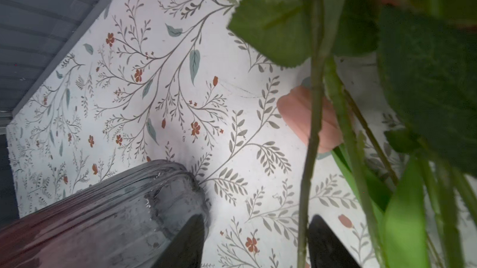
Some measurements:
[INFO] the green rose stem at (384, 160) L/R of the gripper: Right.
[INFO] fingertip approach distance the green rose stem at (384, 160): 4 cm.
